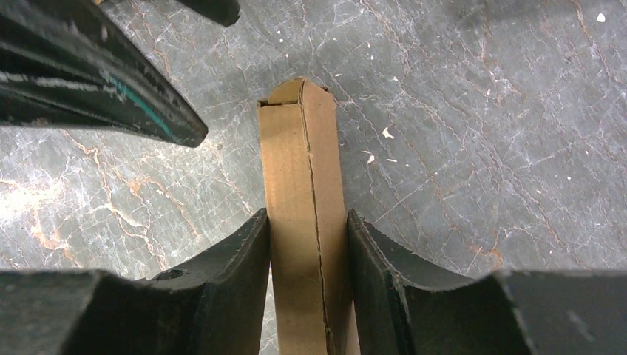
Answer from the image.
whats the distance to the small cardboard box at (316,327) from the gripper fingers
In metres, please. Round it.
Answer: About 0.05 metres.
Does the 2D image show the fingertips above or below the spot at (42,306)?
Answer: Above.
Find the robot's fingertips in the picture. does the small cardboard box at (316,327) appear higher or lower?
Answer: Lower.
